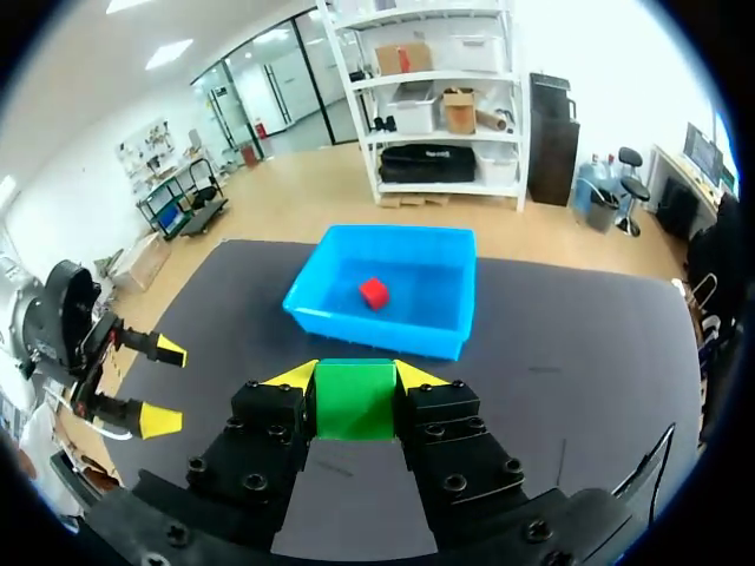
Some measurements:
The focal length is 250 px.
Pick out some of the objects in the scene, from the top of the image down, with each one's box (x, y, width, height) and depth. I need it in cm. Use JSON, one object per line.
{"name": "white metal shelf", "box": [350, 70, 169, 22], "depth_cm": 104.4}
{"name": "white plastic storage box", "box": [387, 81, 52, 53], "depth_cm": 121.4}
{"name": "cardboard box", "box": [444, 87, 33, 47], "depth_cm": 108.6}
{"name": "white metal shelf", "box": [366, 127, 155, 17], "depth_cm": 121.4}
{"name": "white plastic storage box", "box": [474, 143, 45, 46], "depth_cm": 135.3}
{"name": "black bag", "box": [379, 144, 96, 39], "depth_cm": 165.4}
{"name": "white metal shelf", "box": [378, 180, 141, 17], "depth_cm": 153.9}
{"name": "blue plastic bin", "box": [283, 225, 194, 135], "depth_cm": 37.9}
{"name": "red cube", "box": [359, 277, 30, 33], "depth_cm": 33.9}

